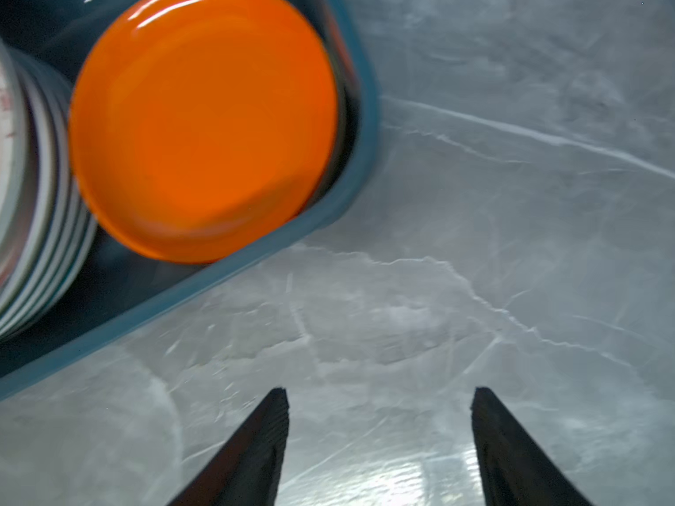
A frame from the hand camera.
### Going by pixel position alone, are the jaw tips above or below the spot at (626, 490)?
above

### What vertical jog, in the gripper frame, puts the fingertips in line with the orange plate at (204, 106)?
7.2 cm up

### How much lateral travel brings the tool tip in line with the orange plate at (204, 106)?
9.6 cm left

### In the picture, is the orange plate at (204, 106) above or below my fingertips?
above

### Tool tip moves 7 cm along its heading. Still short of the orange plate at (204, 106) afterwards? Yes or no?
yes

